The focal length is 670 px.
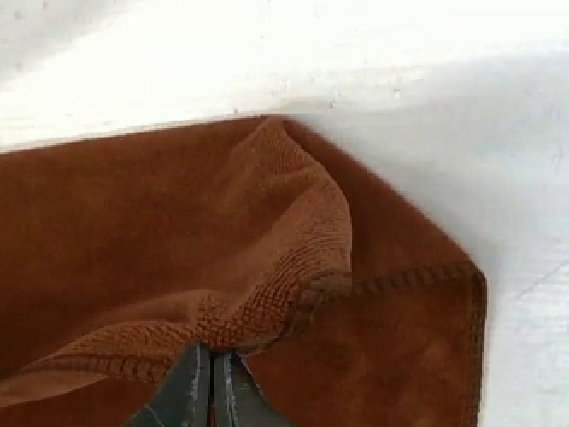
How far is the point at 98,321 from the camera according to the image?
0.278m

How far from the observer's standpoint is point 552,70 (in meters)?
0.226

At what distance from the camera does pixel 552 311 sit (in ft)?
0.786

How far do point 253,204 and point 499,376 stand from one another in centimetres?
11.0

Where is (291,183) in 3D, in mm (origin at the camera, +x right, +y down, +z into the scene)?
(2, -10, 240)

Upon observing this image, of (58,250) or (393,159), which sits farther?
(58,250)

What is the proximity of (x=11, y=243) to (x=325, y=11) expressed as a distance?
16.2 cm

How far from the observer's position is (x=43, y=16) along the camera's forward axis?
26.5 centimetres

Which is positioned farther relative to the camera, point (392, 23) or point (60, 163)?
point (60, 163)

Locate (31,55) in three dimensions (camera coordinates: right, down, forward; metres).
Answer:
(-0.102, -0.064, 0.270)

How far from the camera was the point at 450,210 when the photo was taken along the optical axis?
0.242 meters

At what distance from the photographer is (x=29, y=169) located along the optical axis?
27.6cm

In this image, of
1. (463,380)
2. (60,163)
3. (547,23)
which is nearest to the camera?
(547,23)

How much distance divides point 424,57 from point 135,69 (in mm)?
107

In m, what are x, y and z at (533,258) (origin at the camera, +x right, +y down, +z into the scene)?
(0.085, 0.016, 0.238)

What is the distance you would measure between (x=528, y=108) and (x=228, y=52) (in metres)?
0.104

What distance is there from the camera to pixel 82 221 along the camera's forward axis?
0.896ft

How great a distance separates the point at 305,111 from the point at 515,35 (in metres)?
0.072

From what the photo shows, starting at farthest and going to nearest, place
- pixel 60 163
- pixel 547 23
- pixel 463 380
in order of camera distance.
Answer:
pixel 60 163
pixel 463 380
pixel 547 23

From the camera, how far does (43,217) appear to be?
0.278m

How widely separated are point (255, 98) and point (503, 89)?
3.31 inches

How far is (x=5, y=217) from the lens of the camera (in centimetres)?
28.3
